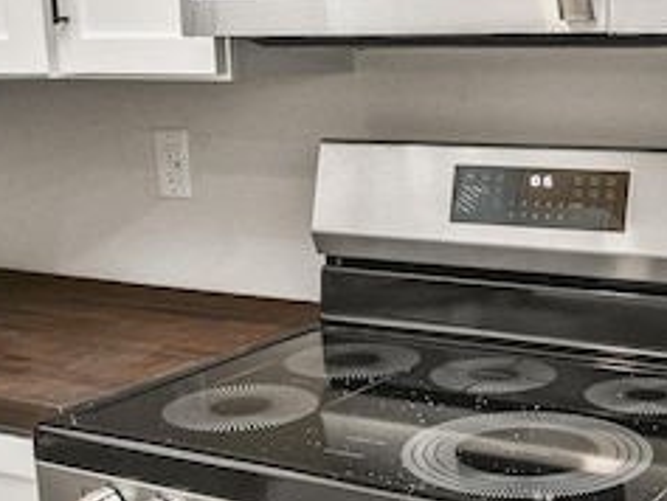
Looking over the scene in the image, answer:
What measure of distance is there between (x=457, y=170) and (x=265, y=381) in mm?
399

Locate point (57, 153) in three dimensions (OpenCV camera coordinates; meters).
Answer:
(-0.49, -0.17, 2.25)

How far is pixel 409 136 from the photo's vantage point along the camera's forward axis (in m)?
1.81

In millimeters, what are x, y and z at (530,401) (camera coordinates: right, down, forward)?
(242, 185, 1429)

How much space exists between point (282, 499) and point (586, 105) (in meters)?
0.73

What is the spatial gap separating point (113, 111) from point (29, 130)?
0.73 ft

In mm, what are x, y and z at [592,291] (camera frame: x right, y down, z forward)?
(348, 54, 1560)

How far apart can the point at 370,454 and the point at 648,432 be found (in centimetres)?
31

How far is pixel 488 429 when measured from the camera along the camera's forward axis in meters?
1.33

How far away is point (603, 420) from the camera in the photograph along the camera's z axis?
1329 millimetres

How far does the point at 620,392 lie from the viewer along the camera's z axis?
143 cm

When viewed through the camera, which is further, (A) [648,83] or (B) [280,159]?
(B) [280,159]

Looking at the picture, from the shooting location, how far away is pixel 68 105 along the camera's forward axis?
86.7 inches

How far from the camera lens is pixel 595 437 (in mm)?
1273

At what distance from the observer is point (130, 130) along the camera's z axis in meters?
2.13

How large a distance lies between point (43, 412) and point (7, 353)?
30 cm

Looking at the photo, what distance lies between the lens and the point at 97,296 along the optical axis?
210cm

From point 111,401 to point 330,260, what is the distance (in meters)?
0.46

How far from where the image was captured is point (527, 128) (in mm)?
1684

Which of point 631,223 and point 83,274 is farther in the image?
point 83,274
